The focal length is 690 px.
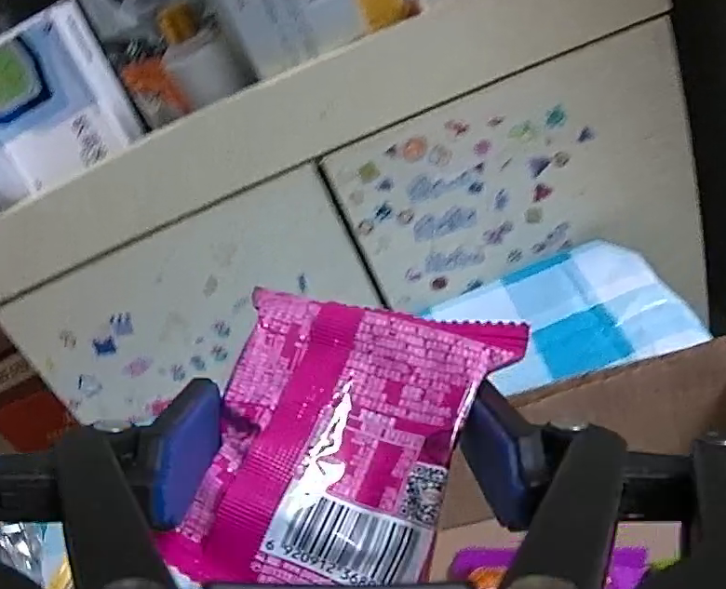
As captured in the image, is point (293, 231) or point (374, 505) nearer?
point (374, 505)

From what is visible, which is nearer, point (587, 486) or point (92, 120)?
point (587, 486)

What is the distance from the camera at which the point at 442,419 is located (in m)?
0.132

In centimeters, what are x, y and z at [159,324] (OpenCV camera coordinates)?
(-14.5, 2.3, 48.4)

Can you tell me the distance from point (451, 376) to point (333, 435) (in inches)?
1.02

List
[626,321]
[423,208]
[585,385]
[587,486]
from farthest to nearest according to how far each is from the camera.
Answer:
[423,208] → [626,321] → [585,385] → [587,486]

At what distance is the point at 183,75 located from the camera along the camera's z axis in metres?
0.415

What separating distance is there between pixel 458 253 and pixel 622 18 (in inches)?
7.92

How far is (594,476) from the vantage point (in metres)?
0.084

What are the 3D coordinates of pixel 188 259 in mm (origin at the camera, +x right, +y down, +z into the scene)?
(-118, -23, 460)

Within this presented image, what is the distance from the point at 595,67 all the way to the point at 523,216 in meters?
0.117

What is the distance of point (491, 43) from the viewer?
1.353 ft

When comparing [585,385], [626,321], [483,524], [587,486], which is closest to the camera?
[587,486]

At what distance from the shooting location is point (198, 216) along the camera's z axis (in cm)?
44.3

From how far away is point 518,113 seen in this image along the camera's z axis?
17.31 inches

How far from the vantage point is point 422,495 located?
0.127 m

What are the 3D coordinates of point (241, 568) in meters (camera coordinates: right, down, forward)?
(-0.022, 0.051, 0.121)

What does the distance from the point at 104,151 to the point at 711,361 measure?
1.259 ft

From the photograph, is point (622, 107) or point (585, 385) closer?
point (585, 385)

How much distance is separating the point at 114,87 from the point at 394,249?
224 millimetres

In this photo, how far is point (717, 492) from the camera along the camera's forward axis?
2.93 inches

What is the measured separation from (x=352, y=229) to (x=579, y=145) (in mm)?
169

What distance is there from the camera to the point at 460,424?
13.1 cm
